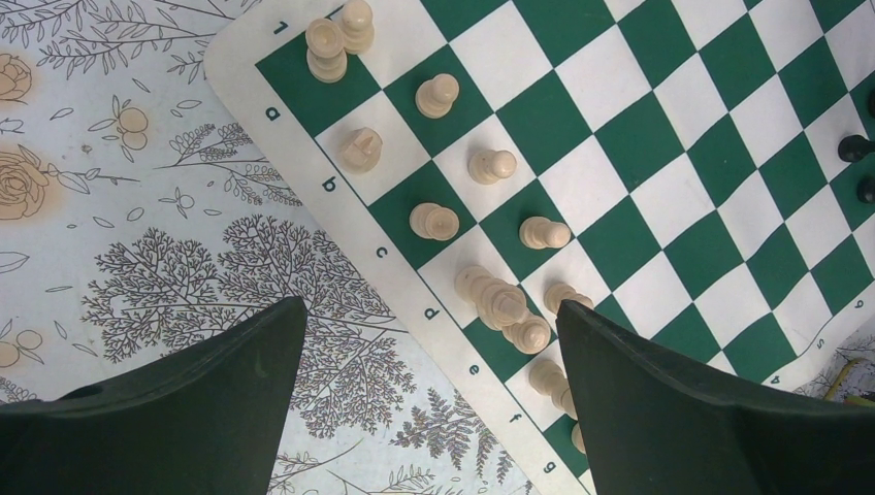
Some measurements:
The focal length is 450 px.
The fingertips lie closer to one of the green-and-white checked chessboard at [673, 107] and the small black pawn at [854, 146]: the green-and-white checked chessboard.
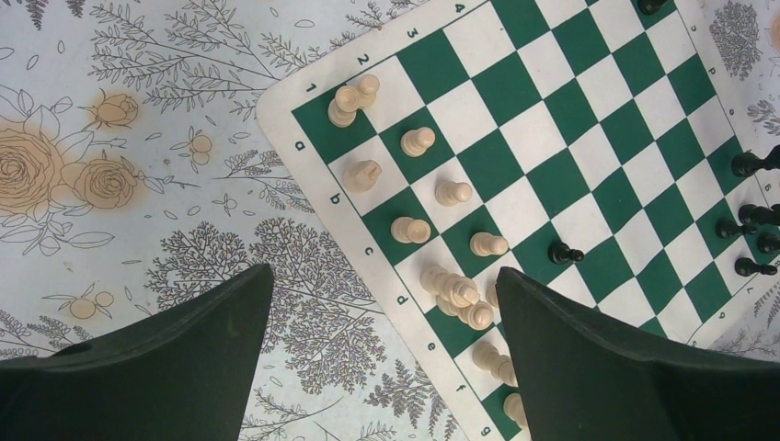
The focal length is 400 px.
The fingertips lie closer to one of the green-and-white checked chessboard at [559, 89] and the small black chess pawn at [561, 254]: the small black chess pawn.
